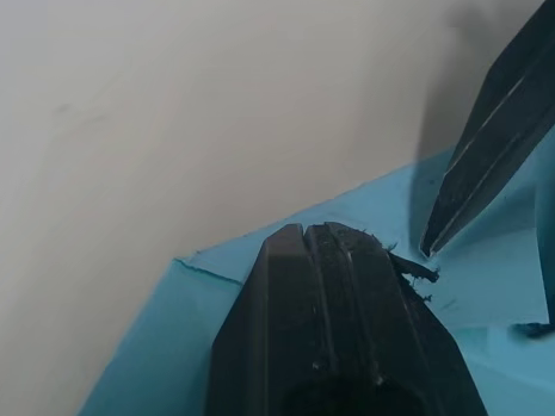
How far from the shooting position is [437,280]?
98 mm

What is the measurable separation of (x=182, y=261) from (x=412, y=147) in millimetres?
65

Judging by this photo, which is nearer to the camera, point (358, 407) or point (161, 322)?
point (358, 407)

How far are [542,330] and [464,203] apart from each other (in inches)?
1.12

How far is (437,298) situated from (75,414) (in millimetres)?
72

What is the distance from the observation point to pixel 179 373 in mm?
83

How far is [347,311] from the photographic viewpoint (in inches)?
2.48

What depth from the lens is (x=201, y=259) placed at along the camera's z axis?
0.103 meters

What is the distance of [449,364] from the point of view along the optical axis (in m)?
0.061

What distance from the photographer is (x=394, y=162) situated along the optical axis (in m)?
0.120

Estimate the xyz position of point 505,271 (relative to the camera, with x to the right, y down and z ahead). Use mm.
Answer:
(46, 13, 94)

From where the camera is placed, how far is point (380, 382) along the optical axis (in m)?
0.057

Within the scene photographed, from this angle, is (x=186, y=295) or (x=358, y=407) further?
(x=186, y=295)

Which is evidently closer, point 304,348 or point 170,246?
point 304,348

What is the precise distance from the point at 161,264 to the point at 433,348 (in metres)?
0.063

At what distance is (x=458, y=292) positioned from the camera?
0.307 ft

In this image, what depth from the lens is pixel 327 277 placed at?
69mm

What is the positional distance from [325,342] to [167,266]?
5.4 centimetres

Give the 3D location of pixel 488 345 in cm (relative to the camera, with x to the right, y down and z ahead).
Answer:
(4.1, 2.6, 9.0)

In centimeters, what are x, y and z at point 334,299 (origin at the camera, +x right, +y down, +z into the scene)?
(0.8, 1.3, 6.5)
